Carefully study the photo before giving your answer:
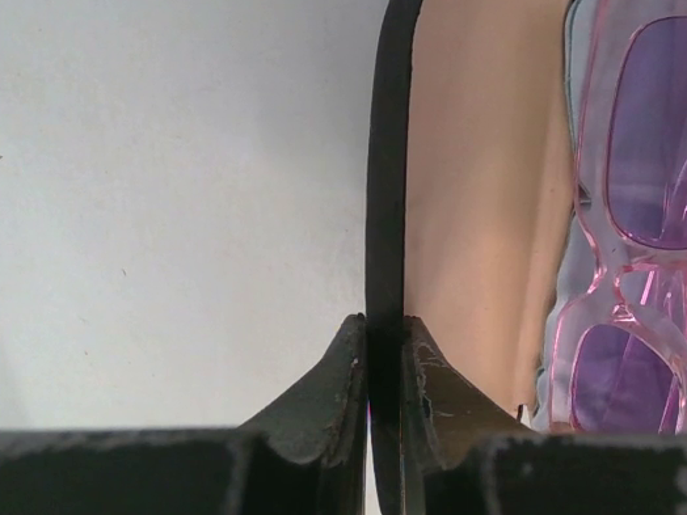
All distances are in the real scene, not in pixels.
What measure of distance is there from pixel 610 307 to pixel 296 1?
0.118m

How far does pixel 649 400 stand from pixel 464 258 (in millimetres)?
65

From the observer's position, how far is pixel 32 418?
11.10 inches

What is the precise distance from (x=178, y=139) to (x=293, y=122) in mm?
40

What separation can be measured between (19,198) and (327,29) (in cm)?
13.3

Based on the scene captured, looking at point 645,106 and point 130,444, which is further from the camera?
point 645,106

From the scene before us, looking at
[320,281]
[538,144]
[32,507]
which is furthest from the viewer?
[320,281]

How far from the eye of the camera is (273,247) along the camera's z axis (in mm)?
196

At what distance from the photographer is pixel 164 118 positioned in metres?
0.182

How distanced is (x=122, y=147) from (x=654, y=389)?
178 millimetres

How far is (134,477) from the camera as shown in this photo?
0.032 m

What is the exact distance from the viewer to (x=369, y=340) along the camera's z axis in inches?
4.81

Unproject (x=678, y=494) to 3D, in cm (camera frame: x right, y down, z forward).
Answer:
(1.8, 1.3, 2.9)

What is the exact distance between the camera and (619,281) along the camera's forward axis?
13.9 cm

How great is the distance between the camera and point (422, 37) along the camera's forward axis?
0.386ft

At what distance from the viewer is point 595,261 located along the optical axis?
14.1 cm

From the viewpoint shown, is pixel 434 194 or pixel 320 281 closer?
pixel 434 194

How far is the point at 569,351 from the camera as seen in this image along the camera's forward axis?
155 millimetres

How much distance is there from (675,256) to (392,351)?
0.243 feet

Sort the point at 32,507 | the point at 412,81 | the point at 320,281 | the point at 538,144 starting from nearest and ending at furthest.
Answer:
the point at 32,507
the point at 412,81
the point at 538,144
the point at 320,281

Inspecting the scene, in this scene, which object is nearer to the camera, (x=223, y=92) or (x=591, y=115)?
(x=591, y=115)

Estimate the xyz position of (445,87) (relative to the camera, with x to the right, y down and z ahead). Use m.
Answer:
(0.023, -0.038, 0.125)

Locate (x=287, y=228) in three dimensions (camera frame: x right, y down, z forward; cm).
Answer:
(-1.8, -1.0, 19.1)
